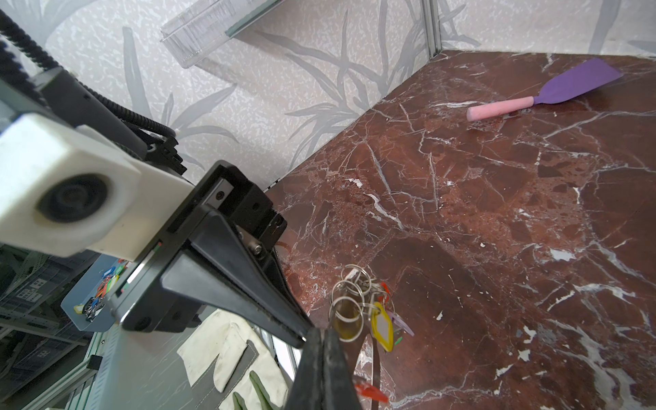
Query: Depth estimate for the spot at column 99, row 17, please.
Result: The camera is 47.0cm from the spot at column 99, row 17.
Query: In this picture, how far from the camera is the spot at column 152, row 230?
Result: The camera is 13.3cm from the spot at column 152, row 230.
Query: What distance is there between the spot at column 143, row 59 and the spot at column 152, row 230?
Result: I'd say 59.3cm.
